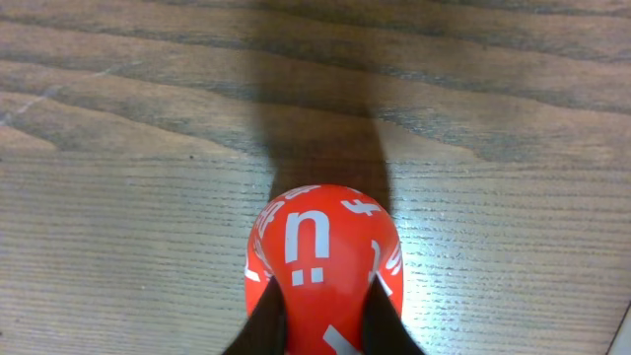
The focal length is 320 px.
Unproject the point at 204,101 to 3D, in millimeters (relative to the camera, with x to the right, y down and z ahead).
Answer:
(-41, -28, 115)

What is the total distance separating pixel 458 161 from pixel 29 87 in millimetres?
161

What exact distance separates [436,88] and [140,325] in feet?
0.57

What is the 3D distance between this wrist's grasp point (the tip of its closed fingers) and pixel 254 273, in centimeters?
2.5

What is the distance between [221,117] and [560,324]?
0.17 meters

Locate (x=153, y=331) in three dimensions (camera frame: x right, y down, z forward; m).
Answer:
(-0.083, 0.077, 0.160)

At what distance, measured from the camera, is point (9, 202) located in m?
0.14

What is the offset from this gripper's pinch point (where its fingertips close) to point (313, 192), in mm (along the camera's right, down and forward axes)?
(0, -29, 0)

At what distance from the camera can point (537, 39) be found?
0.10 metres

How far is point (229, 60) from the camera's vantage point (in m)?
0.11

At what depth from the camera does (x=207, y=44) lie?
108 millimetres

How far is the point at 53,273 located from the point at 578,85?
0.752ft

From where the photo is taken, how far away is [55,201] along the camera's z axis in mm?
136

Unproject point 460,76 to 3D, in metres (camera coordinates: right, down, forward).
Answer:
(0.047, -0.034, 0.105)

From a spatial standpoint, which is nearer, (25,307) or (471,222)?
(471,222)

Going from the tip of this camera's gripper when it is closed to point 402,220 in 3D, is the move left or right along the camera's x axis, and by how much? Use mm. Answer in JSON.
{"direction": "right", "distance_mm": 34}

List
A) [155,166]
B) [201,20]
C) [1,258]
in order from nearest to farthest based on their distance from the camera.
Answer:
1. [201,20]
2. [155,166]
3. [1,258]

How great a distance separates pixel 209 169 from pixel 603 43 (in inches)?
5.46

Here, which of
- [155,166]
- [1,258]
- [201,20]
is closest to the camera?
[201,20]

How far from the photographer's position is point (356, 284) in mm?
76

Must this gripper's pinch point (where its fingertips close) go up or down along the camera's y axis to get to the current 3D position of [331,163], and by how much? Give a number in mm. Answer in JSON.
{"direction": "up", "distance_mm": 39}

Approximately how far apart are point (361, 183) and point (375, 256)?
41 mm

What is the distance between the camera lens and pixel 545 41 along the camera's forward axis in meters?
0.10

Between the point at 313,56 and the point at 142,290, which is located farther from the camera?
the point at 142,290

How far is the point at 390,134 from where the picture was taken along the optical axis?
114mm

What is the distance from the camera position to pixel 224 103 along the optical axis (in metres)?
0.12

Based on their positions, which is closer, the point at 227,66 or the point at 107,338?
the point at 227,66
